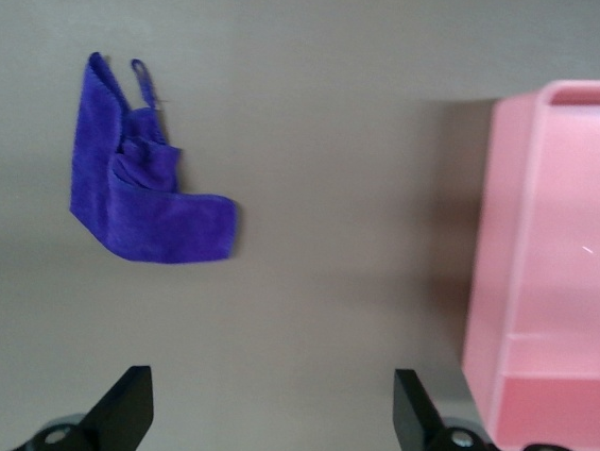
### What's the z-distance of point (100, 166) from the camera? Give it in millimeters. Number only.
402

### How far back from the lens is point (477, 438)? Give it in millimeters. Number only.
103

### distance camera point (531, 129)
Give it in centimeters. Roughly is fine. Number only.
30

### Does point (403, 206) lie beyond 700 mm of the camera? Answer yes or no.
no

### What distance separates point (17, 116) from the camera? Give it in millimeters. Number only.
402

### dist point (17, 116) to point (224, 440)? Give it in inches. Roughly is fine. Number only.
17

